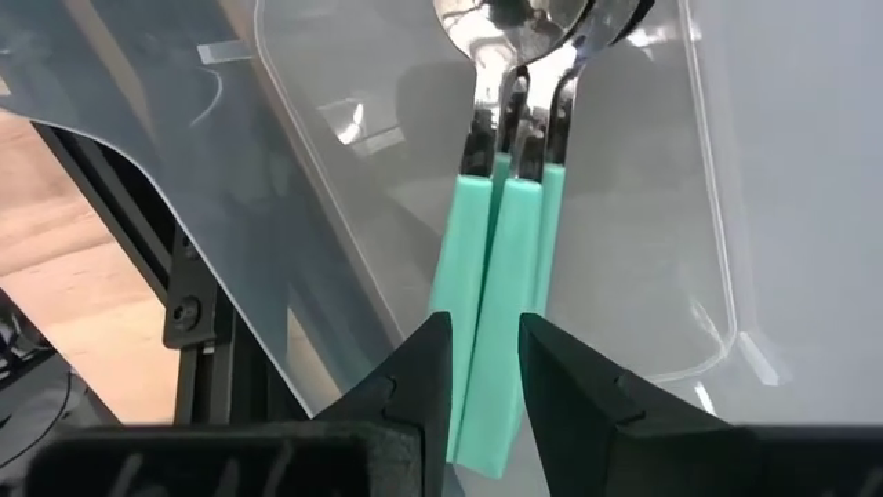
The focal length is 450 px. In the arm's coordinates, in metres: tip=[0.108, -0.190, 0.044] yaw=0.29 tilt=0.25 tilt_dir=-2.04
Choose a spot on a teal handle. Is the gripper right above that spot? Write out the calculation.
Teal handle: pixel (494, 405)
Spot straight below the gripper: (492, 294)
Offset right in the image: about 0.003 m
Offset up in the image: about -0.033 m
Image right, in the arm's axes = (cos(yaw), sin(yaw)) = (cos(0.29), sin(0.29)) = (0.958, 0.286)
Image up, in the arm's axes = (-sin(yaw), cos(yaw)) = (-0.286, 0.958)
Move = offset right * image right + offset up * image up = 0.003 * (0.958, 0.286) + (-0.033) * (-0.286, 0.958) = (0.012, -0.031) m
Target = tip + move = (0.108, -0.190) + (0.012, -0.031) = (0.120, -0.221) m
Length of the move = sqrt(0.012^2 + (-0.031)^2) = 0.033 m
Lined up (within 0.02 m)? 0.033 >= 0.02, so no
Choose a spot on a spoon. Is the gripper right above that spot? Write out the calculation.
Spoon: pixel (504, 32)
Spot straight below the gripper: (492, 294)
Offset right in the image: about -0.001 m
Offset up in the image: about 0.063 m
Image right, in the arm's axes = (cos(yaw), sin(yaw)) = (cos(0.29), sin(0.29)) = (0.958, 0.286)
Image up, in the arm's axes = (-sin(yaw), cos(yaw)) = (-0.286, 0.958)
Move = offset right * image right + offset up * image up = -0.001 * (0.958, 0.286) + 0.063 * (-0.286, 0.958) = (-0.019, 0.060) m
Target = tip + move = (0.108, -0.190) + (-0.019, 0.060) = (0.089, -0.130) m
Length of the move = sqrt((-0.019)^2 + 0.060^2) = 0.063 m
Lined up (within 0.02 m)? 0.063 >= 0.02, so no
